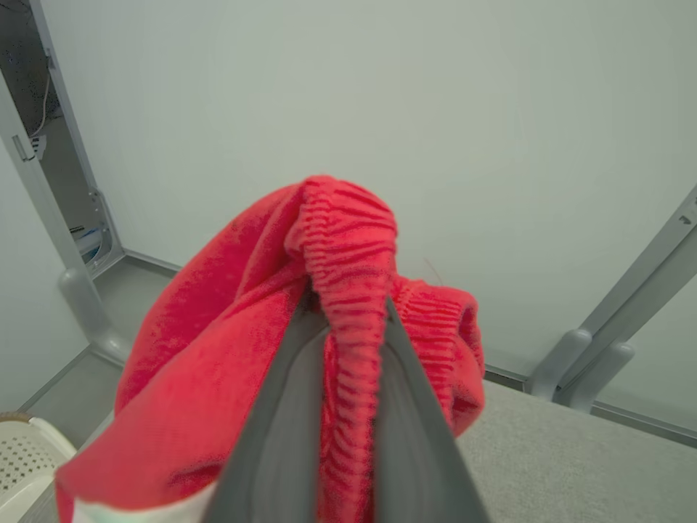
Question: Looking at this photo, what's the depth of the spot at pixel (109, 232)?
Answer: about 754 millimetres

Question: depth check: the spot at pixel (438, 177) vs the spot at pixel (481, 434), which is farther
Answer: the spot at pixel (438, 177)

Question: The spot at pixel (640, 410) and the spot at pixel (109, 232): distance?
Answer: about 1112 millimetres

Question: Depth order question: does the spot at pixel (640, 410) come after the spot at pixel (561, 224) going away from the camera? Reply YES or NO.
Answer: YES

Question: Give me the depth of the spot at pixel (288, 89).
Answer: about 470 millimetres

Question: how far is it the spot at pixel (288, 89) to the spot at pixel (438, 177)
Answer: about 238 millimetres

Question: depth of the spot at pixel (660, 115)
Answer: about 386 millimetres

